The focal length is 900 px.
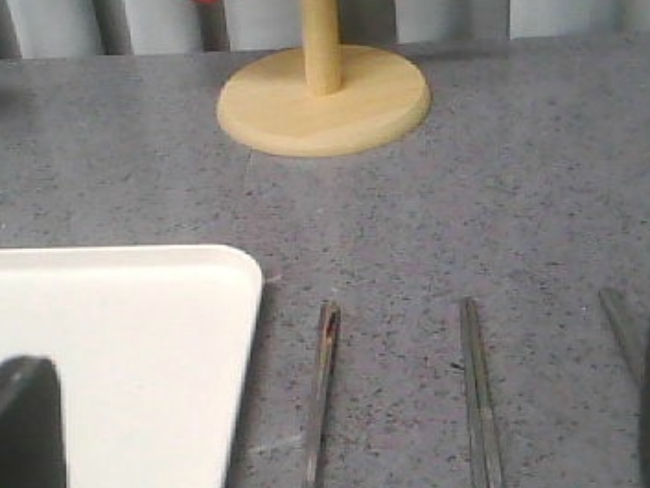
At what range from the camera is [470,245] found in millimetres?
492

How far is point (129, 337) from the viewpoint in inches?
17.75

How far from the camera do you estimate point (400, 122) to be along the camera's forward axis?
1.935 ft

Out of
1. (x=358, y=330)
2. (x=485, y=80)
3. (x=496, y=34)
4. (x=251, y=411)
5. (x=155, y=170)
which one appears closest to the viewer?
(x=251, y=411)

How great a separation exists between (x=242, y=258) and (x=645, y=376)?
14.54 inches

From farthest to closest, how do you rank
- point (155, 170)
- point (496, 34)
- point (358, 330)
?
point (496, 34) → point (155, 170) → point (358, 330)

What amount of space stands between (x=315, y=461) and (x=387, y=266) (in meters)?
0.132

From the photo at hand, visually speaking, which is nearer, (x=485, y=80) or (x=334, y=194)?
(x=334, y=194)

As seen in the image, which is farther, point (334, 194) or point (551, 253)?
point (334, 194)

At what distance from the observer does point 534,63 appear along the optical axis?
66.0 centimetres

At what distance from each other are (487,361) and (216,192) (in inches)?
8.25

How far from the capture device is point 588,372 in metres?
0.412

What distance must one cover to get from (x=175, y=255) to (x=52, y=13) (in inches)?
12.74

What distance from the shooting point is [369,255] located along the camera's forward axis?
0.491 m

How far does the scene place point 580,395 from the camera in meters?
0.401

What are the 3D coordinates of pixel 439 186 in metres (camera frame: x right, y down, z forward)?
(0.068, -0.034, 0.540)

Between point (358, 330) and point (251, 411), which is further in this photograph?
point (358, 330)

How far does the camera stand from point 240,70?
659 mm

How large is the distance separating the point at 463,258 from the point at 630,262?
86mm

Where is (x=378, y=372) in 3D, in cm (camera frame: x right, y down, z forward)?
(2.5, 5.9, 42.1)

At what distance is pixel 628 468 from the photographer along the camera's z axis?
36.9 centimetres

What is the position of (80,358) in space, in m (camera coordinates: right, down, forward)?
(-0.117, 0.054, 0.443)

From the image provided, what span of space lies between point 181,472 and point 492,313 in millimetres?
165
